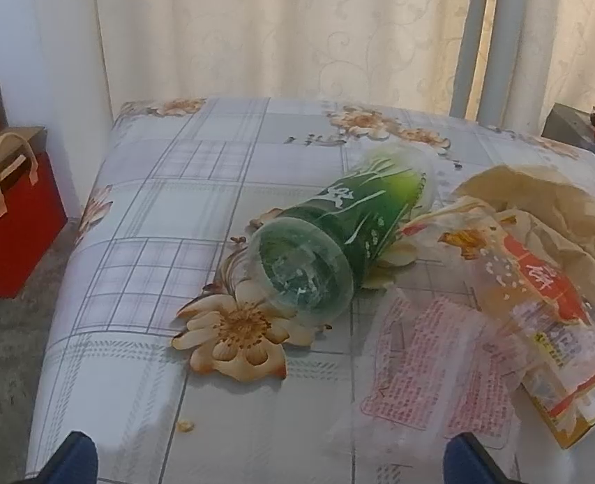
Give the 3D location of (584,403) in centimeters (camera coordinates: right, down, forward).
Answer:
(16.5, 8.1, 19.0)

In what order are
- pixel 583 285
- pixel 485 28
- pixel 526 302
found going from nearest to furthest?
pixel 526 302, pixel 583 285, pixel 485 28

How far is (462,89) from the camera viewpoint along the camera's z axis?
1110 millimetres

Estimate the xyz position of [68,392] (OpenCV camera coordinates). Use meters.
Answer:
(-0.137, 0.085, 0.217)

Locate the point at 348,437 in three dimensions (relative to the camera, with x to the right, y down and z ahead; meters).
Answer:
(0.028, 0.100, 0.206)

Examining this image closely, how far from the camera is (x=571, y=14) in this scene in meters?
0.898

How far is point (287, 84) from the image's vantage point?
115.8cm

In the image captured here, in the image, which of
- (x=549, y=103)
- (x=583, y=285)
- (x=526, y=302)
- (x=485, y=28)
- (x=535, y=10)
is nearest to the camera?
(x=526, y=302)

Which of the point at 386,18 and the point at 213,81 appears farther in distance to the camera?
the point at 213,81

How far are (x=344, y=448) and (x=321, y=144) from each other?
36.2 cm

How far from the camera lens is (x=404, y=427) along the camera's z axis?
0.185 meters

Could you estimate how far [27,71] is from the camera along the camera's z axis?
0.887 metres

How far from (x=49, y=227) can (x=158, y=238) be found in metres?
0.918

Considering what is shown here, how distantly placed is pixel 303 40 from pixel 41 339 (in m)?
0.990

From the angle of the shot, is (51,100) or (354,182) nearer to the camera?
(354,182)

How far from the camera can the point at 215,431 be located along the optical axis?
0.671 ft

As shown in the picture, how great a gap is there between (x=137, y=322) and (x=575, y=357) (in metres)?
0.260

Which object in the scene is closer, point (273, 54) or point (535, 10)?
point (535, 10)

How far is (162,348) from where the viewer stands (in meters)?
0.245

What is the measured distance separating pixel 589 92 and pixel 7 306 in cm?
179.1

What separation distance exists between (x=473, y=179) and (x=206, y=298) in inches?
9.44

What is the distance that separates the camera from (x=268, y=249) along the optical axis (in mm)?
261

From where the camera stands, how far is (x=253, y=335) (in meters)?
0.259
